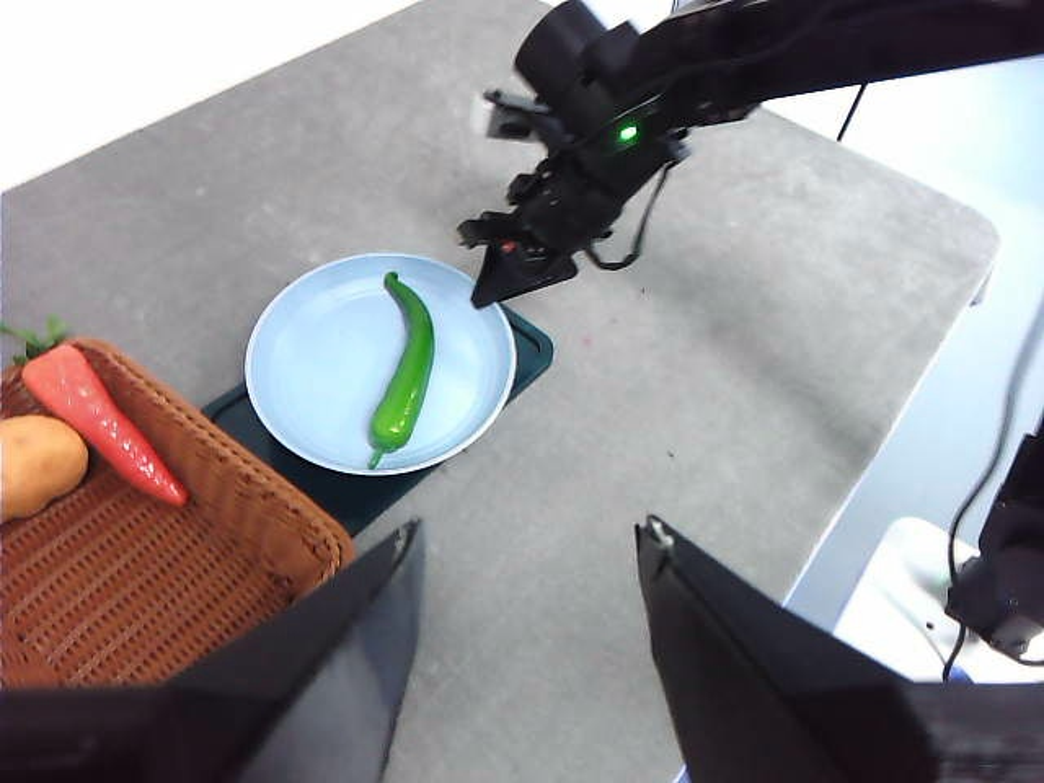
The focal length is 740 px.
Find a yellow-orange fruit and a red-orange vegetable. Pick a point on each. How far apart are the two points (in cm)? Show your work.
Yellow-orange fruit: at (33, 465), depth ≈ 47.5 cm
Red-orange vegetable: at (106, 421), depth ≈ 50.6 cm
Difference in the image plane ≈ 4.0 cm
Depth difference = 50.6 - 47.5 = 3.1 cm
Total distance = √(difference in the image plane² + depth difference²) = √(4.0² + 3.1²) = 5.1 cm
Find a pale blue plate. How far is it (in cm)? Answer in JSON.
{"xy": [312, 349], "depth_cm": 62.9}
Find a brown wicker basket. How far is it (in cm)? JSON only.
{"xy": [165, 571], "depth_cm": 48.9}
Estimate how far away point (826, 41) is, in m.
0.371
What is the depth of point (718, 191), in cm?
81.7
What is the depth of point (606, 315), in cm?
68.9
